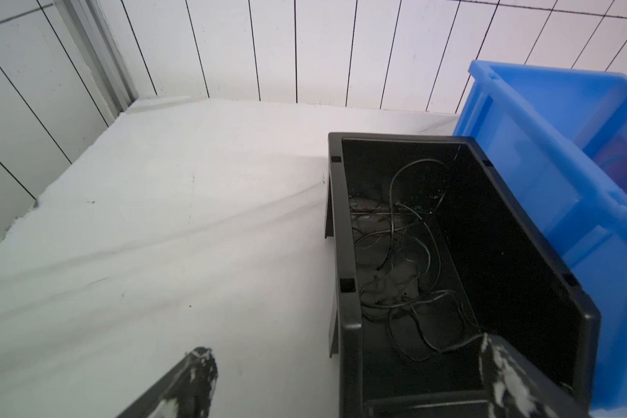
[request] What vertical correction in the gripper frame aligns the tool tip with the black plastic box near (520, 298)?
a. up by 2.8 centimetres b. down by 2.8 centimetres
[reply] b
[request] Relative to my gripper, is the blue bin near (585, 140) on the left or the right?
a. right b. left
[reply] a
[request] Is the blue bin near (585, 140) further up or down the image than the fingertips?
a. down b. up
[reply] b
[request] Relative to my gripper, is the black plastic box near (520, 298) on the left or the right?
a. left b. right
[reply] b
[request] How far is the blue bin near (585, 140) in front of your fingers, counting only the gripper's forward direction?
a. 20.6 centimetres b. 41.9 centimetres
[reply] a
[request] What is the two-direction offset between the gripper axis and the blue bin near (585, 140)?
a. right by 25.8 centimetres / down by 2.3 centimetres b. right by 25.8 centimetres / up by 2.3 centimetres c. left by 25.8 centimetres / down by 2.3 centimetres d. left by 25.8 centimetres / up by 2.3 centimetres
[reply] b
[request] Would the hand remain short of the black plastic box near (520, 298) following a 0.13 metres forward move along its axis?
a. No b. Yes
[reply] a
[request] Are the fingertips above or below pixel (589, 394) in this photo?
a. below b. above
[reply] b
